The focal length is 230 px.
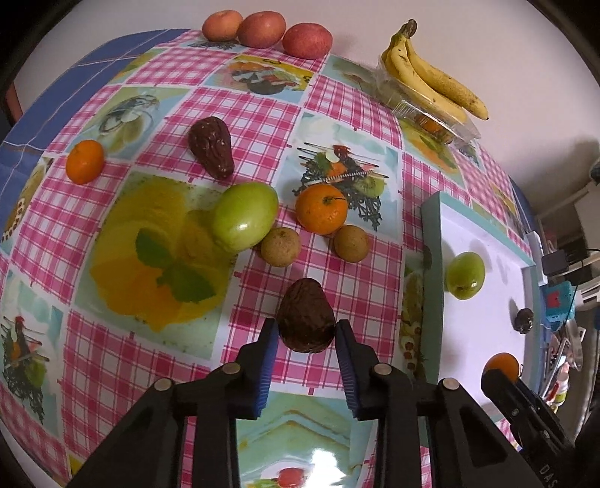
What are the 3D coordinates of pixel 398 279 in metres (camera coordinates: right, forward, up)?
(0.079, 0.181, -0.012)

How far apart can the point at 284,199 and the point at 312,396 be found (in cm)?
14.2

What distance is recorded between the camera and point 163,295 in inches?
4.96

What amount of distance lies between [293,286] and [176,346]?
0.271 ft

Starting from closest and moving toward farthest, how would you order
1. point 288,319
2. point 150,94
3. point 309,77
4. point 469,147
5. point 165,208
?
point 288,319 → point 165,208 → point 150,94 → point 309,77 → point 469,147

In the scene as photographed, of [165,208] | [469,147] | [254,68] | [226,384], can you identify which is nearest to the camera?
[226,384]

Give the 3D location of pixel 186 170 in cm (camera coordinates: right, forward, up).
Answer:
(-9.2, 15.4, 7.3)

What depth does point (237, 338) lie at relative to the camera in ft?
0.436

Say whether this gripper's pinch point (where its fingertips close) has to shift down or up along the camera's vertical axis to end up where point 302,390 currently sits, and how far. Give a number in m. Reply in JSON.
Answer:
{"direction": "down", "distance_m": 0.047}

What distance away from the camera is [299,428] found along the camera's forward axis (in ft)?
0.409

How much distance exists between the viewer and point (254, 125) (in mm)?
184

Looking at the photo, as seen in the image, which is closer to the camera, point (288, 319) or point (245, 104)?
point (288, 319)

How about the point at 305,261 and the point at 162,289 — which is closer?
the point at 162,289

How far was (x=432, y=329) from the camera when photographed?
0.153 m

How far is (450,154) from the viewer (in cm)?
27.9

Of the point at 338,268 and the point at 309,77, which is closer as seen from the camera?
the point at 338,268

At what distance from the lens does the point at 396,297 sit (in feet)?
0.576

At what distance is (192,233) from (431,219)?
0.660ft

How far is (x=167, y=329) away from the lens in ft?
0.396

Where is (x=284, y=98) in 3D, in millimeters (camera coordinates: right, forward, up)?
(-22, 204, 180)

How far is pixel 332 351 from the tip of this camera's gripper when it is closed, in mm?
35

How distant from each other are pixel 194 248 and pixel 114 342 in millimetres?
86

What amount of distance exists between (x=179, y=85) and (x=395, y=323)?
331 millimetres

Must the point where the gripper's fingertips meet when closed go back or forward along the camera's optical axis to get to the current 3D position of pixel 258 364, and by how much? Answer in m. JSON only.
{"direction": "back", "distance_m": 0.050}

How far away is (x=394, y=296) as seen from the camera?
0.175 metres

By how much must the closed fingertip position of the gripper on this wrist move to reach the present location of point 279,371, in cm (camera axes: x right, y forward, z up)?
(-1.5, 0.4, -3.3)

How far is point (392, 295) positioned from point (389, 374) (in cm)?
11.3
